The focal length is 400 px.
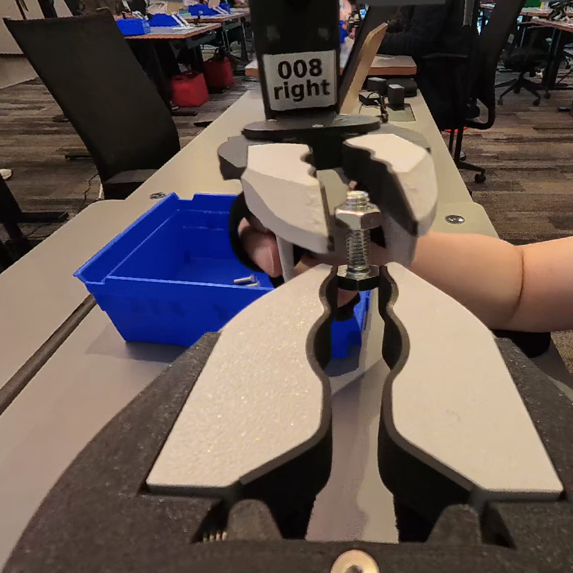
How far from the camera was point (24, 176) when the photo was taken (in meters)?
3.22

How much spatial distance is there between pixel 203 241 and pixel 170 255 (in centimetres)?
5.4

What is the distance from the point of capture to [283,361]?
3.47 inches

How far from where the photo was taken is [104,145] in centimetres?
134.7

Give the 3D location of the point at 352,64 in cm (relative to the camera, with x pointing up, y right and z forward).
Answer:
(39.7, 12.4, 72.2)

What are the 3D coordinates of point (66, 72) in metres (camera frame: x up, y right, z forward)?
(0.609, -0.602, 1.299)

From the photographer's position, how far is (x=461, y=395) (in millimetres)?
74

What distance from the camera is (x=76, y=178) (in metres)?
3.11

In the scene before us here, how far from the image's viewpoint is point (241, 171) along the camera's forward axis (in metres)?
0.16

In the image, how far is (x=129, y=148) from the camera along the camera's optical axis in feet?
4.71

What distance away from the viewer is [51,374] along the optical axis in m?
0.49

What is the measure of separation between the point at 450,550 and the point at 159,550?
3.9 centimetres

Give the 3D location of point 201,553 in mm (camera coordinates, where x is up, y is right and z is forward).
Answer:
(-34, -10, 54)

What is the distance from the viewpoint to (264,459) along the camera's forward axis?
0.07m

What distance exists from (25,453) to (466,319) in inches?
17.28
